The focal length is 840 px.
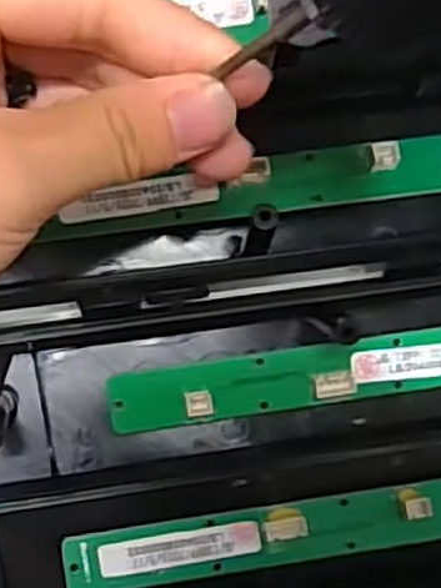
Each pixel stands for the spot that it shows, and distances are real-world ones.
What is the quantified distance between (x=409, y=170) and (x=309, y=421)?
0.085 meters

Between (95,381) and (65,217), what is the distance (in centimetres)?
5.1

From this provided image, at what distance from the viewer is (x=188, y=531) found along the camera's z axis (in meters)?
0.258

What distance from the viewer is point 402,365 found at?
26.7cm

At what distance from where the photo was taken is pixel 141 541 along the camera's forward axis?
25.5 cm

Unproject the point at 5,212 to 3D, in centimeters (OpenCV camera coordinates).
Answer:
(-4.5, -1.6, 17.7)

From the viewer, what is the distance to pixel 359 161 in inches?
10.69

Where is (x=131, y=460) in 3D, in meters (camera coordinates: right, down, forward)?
(-0.028, 0.053, 0.260)

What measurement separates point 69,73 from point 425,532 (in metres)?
0.175

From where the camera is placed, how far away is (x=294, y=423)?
0.265m

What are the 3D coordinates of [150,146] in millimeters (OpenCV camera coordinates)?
(-16, -32, 196)

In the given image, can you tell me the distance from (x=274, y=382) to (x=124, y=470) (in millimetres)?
55

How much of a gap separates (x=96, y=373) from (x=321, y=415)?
0.239 ft

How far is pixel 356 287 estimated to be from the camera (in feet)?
0.862

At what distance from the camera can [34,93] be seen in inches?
8.40

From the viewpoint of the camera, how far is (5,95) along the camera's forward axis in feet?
0.684

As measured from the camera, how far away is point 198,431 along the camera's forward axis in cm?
26.2
